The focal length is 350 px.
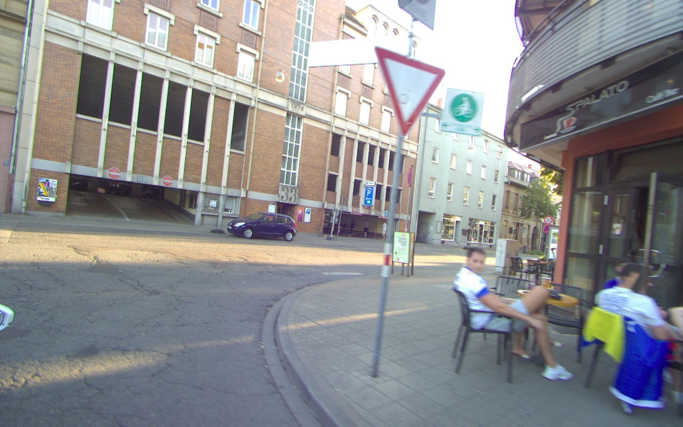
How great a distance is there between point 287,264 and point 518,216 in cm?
4638

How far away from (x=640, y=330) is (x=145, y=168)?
21863 mm

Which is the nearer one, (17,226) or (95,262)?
(95,262)

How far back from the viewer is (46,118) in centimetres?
1674

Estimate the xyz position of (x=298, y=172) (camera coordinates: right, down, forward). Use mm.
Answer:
(-3307, -3614, 25994)

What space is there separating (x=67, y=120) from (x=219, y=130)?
760cm

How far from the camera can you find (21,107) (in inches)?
635

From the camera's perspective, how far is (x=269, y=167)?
24.3 m

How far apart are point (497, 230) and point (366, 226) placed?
21030mm

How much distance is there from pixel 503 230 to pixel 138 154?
42.6 m

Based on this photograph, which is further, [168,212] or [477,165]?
[477,165]

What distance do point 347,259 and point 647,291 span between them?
11.0 m

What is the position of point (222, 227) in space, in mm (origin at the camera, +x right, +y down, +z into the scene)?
(-7814, 251, 22674)

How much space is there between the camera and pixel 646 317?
3065 millimetres

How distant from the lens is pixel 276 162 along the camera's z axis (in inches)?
971

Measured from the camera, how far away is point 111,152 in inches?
733

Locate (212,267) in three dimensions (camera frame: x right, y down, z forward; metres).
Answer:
(-3.16, 1.03, 8.49)

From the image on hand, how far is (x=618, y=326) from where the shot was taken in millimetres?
3145

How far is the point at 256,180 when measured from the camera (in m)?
23.8

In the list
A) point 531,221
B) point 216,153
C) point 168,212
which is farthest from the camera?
point 531,221

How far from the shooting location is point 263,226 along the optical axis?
1978cm

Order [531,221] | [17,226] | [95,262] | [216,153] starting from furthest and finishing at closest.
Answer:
[531,221]
[216,153]
[17,226]
[95,262]

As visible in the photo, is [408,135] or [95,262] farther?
[95,262]
